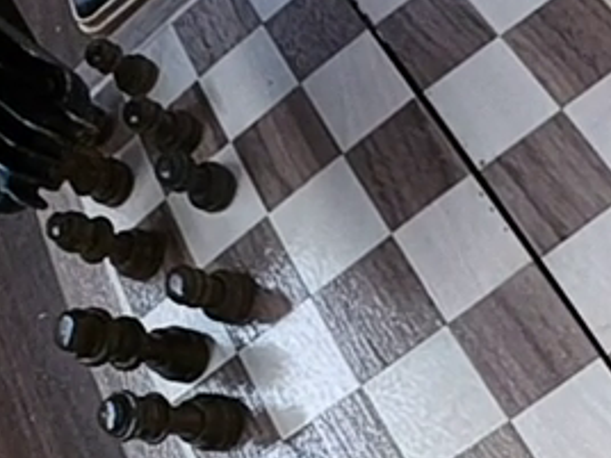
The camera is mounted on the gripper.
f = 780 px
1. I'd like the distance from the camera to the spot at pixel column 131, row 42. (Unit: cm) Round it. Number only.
29
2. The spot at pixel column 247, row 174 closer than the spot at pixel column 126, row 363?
No.
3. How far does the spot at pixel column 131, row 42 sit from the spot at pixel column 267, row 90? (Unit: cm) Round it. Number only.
7
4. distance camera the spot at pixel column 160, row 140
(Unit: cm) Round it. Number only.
25
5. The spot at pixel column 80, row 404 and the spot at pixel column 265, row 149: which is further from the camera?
spot at pixel column 80, row 404
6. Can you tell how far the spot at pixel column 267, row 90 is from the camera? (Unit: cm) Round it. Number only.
25
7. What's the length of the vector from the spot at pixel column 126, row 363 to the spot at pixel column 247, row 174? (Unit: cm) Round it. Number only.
7
